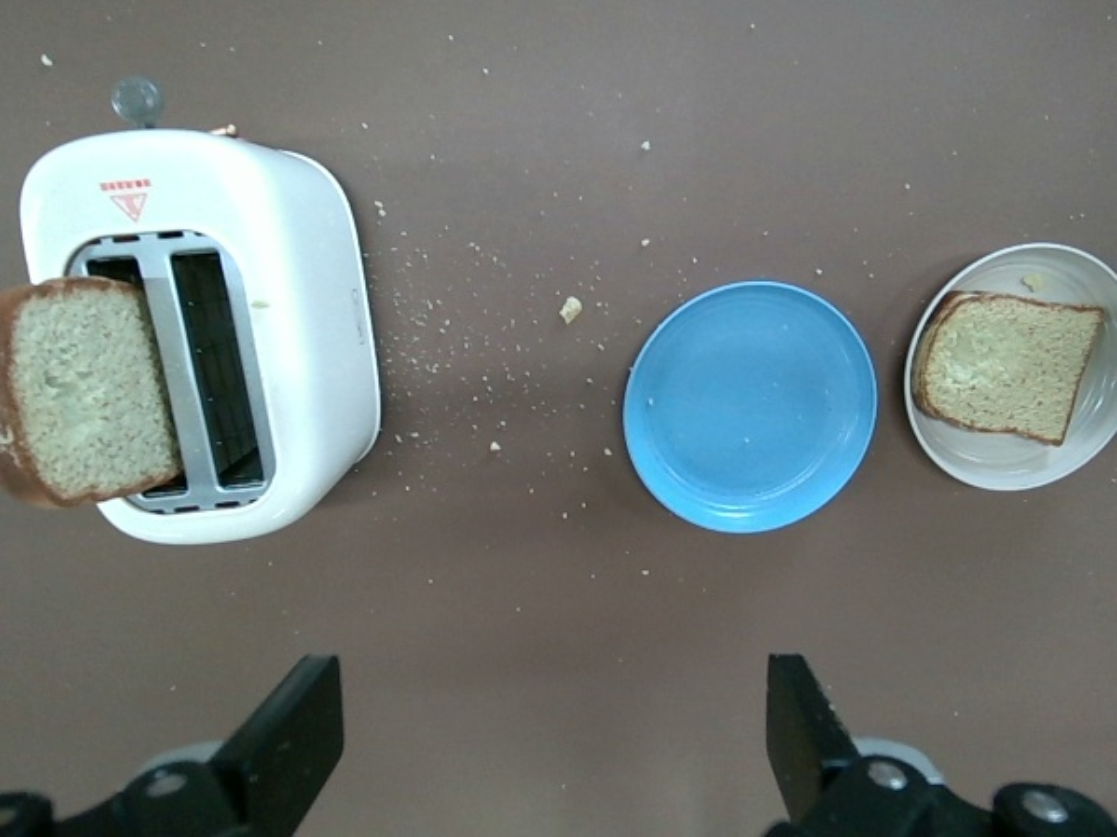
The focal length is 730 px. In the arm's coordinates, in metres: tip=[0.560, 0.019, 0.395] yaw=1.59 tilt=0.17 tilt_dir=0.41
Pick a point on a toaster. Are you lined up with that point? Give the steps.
Toaster: at (234, 232)
Going straight down, the gripper lands at: (554, 353)
Gap right in the image ≈ -0.160 m
Gap up in the image ≈ 0.097 m
Image right, in the arm's axes = (cos(yaw), sin(yaw)) = (cos(1.59), sin(1.59)) = (-0.019, 1.000)
Image up, in the arm's axes = (-sin(yaw), cos(yaw)) = (-1.000, -0.019)
Move = gap right · image right + gap up · image up = -0.160 · (-0.019, 1.000) + 0.097 · (-1.000, -0.019) = (-0.094, -0.162) m
Target = tip + move = (0.560, 0.019) + (-0.094, -0.162) = (0.466, -0.143) m
Distance to move = √((-0.094)² + (-0.162)²) = 0.187 m
Lined up (within 0.02 m)? 0.187 ≥ 0.02, so no
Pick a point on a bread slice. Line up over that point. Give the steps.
Bread slice: at (84, 409)
Going straight down, the gripper lands at: (554, 353)
Gap right in the image ≈ -0.219 m
Gap up in the image ≈ 0.019 m, ignoring height (the point only appears below the landing spot because of the viewpoint)
Image right, in the arm's axes = (cos(yaw), sin(yaw)) = (cos(1.59), sin(1.59)) = (-0.019, 1.000)
Image up, in the arm's axes = (-sin(yaw), cos(yaw)) = (-1.000, -0.019)
Move = gap right · image right + gap up · image up = -0.219 · (-0.019, 1.000) + 0.019 · (-1.000, -0.019) = (-0.015, -0.219) m
Target = tip + move = (0.560, 0.019) + (-0.015, -0.219) = (0.545, -0.200) m
Distance to move = √((-0.015)² + (-0.219)²) = 0.220 m
Lined up before the move (within 0.02 m)? 0.220 ≥ 0.02, so no
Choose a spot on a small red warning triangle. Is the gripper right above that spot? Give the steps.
Small red warning triangle: at (131, 204)
Going straight down, the gripper lands at: (554, 353)
Gap right in the image ≈ -0.207 m
Gap up in the image ≈ 0.112 m
Image right, in the arm's axes = (cos(yaw), sin(yaw)) = (cos(1.59), sin(1.59)) = (-0.019, 1.000)
Image up, in the arm's axes = (-sin(yaw), cos(yaw)) = (-1.000, -0.019)
Move = gap right · image right + gap up · image up = -0.207 · (-0.019, 1.000) + 0.112 · (-1.000, -0.019) = (-0.108, -0.209) m
Target = tip + move = (0.560, 0.019) + (-0.108, -0.209) = (0.452, -0.190) m
Distance to move = √((-0.108)² + (-0.209)²) = 0.235 m
Lined up (within 0.02 m)? 0.235 ≥ 0.02, so no
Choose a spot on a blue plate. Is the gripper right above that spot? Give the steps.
Blue plate: at (752, 394)
Going straight down, the gripper lands at: (554, 353)
Gap right in the image ≈ 0.153 m
Gap up in the image ≈ -0.037 m
Image right, in the arm's axes = (cos(yaw), sin(yaw)) = (cos(1.59), sin(1.59)) = (-0.019, 1.000)
Image up, in the arm's axes = (-sin(yaw), cos(yaw)) = (-1.000, -0.019)
Move = gap right · image right + gap up · image up = 0.153 · (-0.019, 1.000) + (-0.037) · (-1.000, -0.019) = (0.034, 0.154) m
Target = tip + move = (0.560, 0.019) + (0.034, 0.154) = (0.594, 0.173) m
Distance to move = √(0.034² + 0.154²) = 0.158 m
Lined up (within 0.02 m)? 0.158 ≥ 0.02, so no
